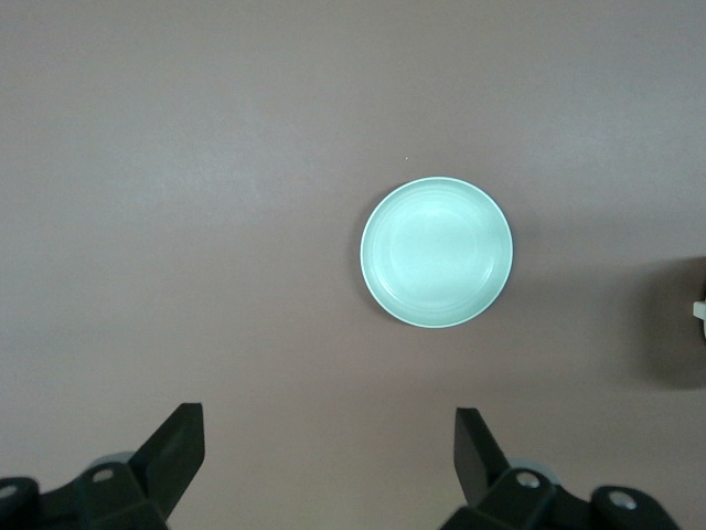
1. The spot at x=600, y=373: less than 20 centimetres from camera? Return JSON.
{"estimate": false}
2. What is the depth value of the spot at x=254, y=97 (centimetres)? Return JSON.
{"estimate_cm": 51.8}
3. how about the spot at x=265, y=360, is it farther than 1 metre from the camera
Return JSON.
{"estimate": false}
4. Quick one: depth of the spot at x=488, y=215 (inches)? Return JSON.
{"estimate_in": 20.4}
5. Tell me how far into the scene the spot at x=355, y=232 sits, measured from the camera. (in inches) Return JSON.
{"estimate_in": 21.3}
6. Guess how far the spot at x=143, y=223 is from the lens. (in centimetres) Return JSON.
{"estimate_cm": 54.5}
